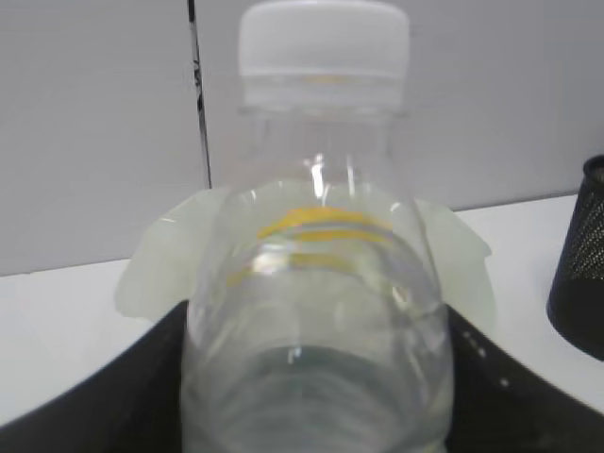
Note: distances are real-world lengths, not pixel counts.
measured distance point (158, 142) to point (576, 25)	35 cm
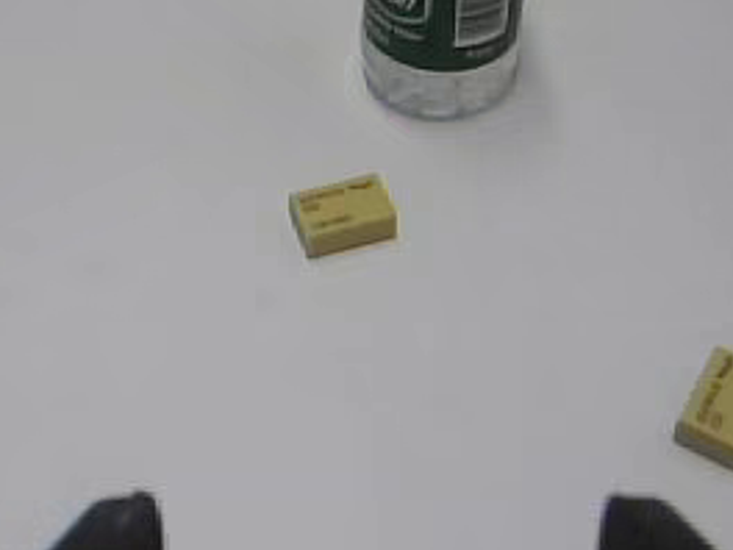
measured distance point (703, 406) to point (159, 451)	16 cm
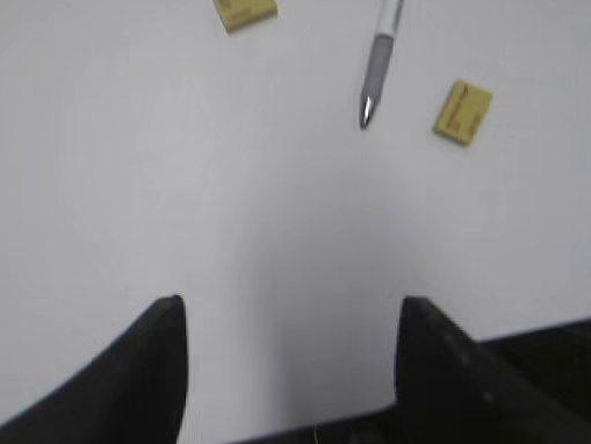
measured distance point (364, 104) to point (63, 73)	17 cm
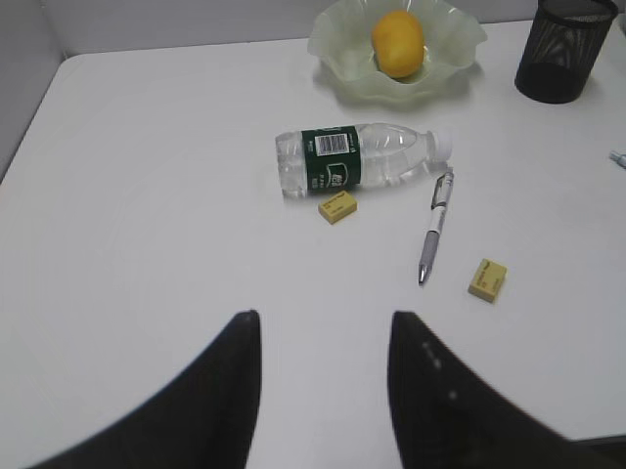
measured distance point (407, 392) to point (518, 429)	3 cm
